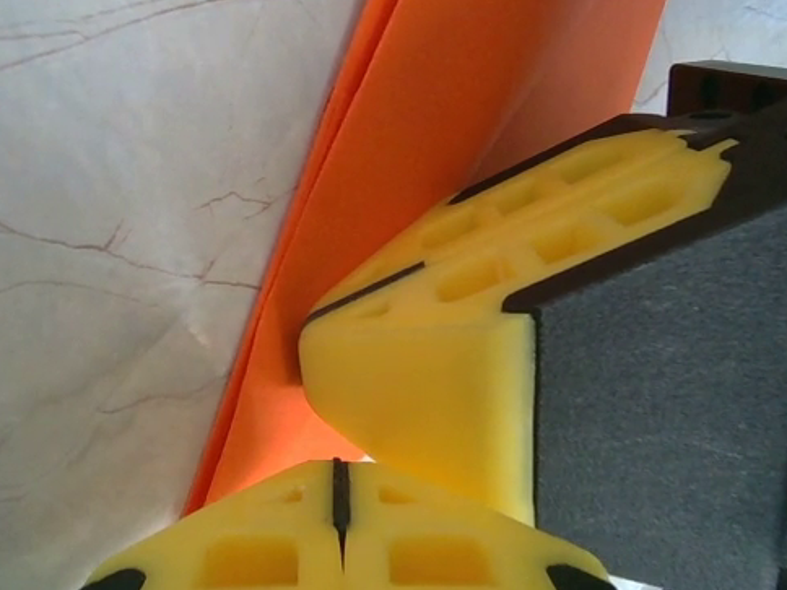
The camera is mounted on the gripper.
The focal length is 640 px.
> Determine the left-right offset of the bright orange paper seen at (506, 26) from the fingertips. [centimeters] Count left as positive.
-3.1
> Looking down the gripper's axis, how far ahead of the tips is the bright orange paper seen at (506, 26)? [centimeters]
5.6
